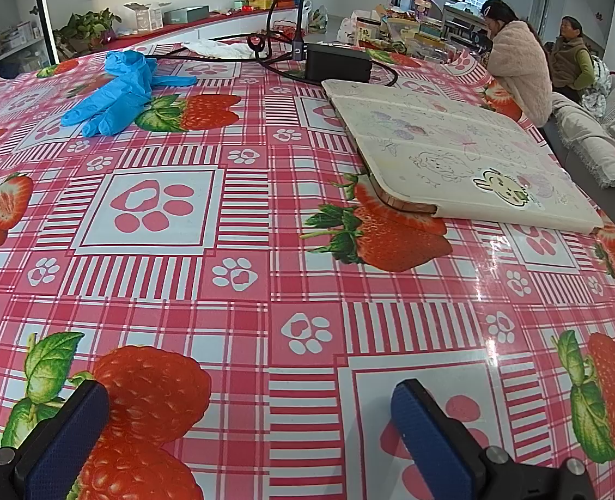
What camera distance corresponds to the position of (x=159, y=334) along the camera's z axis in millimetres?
129

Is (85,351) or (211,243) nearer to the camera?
(85,351)

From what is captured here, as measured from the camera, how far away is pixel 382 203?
21.1cm

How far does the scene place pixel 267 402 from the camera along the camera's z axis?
11.8cm

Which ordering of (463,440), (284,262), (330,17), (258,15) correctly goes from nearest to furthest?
(463,440) < (284,262) < (258,15) < (330,17)

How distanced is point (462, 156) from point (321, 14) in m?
3.809

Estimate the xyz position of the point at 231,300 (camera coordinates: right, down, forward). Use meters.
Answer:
(-0.034, 0.023, 0.147)

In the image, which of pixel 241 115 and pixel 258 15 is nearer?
pixel 241 115

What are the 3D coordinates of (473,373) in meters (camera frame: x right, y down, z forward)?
(0.082, 0.055, 0.140)

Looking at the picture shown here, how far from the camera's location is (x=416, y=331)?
150mm

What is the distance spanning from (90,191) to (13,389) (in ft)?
0.449

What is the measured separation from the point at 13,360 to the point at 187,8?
8.640 feet

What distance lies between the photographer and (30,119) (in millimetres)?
267

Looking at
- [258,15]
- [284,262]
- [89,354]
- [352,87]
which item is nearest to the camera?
[89,354]

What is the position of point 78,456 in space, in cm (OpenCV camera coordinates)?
(-6.5, 5.9, 6.6)

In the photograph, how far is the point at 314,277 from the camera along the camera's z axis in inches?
6.40

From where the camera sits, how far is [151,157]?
217 mm

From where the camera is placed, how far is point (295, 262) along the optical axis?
168 millimetres

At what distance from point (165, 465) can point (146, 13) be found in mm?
2335

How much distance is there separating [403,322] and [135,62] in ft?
1.147

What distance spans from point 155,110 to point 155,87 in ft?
0.224

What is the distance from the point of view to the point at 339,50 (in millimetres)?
329

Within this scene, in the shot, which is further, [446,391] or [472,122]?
[472,122]
